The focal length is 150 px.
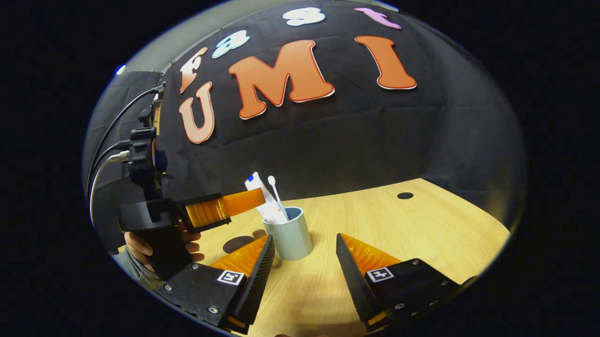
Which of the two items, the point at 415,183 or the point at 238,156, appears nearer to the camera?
the point at 415,183

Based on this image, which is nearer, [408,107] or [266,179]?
[408,107]

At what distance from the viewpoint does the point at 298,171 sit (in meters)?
0.550

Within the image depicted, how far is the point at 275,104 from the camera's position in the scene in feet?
1.530

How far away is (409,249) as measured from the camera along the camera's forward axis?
168 mm

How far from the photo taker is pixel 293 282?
167 millimetres

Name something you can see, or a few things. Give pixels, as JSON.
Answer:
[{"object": "wood-grain desktop", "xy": [398, 230]}, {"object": "thin toothbrush", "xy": [276, 194]}]

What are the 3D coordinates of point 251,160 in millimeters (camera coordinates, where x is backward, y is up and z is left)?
(-574, 55, 196)

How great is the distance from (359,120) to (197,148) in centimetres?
73.5

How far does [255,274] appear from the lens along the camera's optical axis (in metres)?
0.076

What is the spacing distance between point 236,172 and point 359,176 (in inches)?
19.67

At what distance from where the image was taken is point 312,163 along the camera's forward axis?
528 millimetres

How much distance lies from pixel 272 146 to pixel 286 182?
0.168 m

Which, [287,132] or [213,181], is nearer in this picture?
[287,132]

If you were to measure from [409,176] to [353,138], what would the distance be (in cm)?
27.7

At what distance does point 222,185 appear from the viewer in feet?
2.148

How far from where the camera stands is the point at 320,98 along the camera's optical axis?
1.415 ft

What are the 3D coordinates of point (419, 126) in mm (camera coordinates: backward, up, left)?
(-379, 184, -414)
